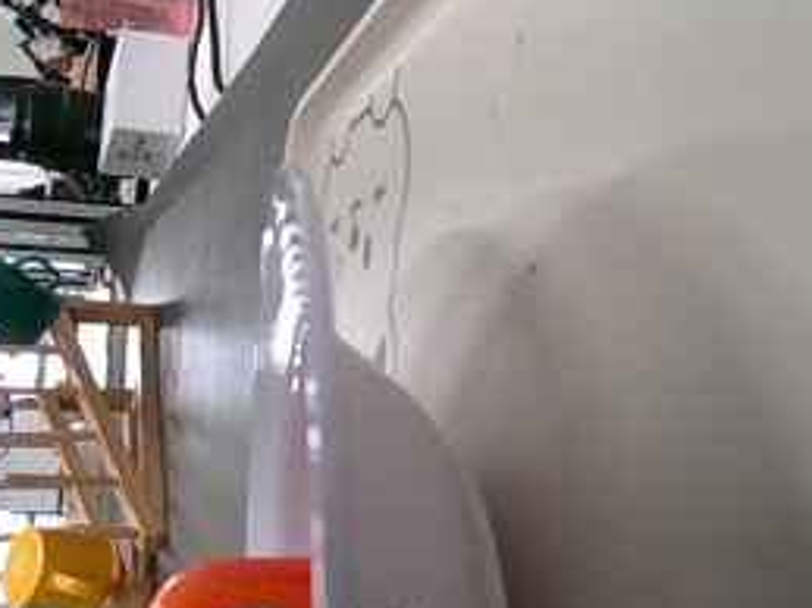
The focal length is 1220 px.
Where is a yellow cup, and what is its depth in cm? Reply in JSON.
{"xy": [58, 568], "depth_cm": 94.1}
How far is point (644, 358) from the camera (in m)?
0.189
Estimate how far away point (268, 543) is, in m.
0.306
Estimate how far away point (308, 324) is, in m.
0.206
